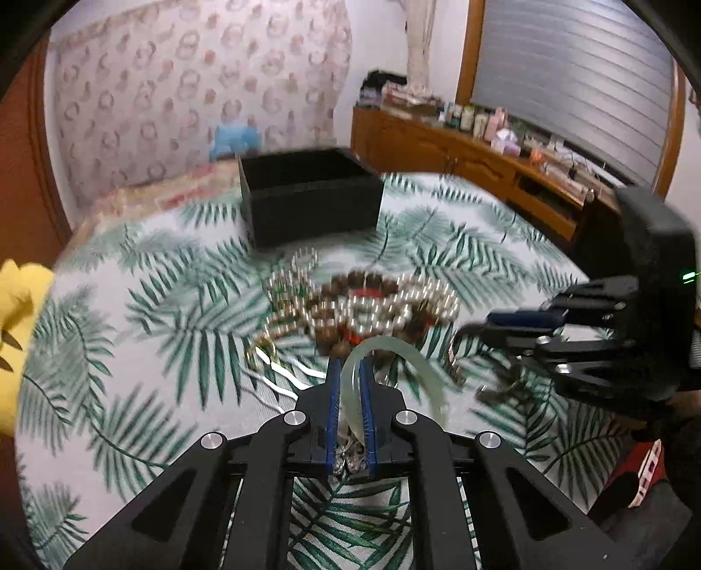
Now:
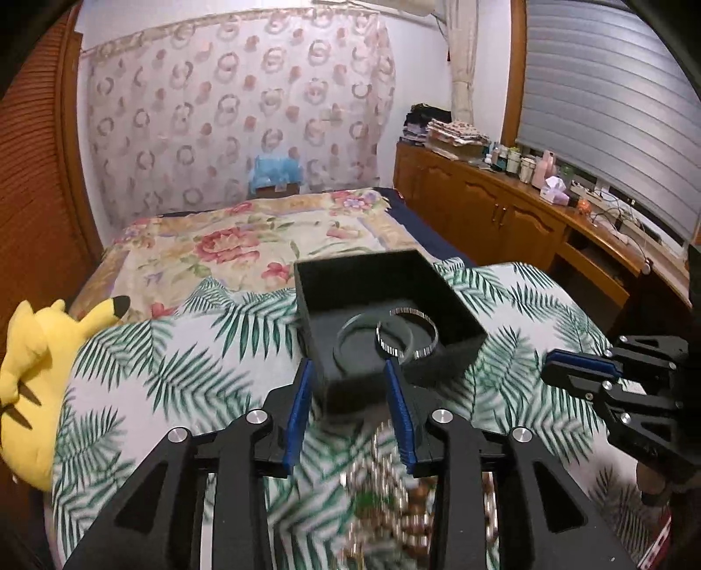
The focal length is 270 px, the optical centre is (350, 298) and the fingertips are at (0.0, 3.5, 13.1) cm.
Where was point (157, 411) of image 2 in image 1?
[126, 272]
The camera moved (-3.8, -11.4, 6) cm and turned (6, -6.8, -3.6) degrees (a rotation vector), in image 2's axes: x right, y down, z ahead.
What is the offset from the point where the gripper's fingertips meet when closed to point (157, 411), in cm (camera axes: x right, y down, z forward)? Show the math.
Same point in image 1: (126, 272)
Lens distortion: too large to triangulate
Depth ≈ 17.0 cm
Right of the camera ≈ -16.4 cm
Down from the camera ≈ 9.6 cm
Offset = (right, down, depth) - fingertips = (-16.4, 9.6, 17.0) - (0.0, 3.5, 13.1) = (-16.4, 6.1, 3.9) cm
Is that point where the fingertips would close? no
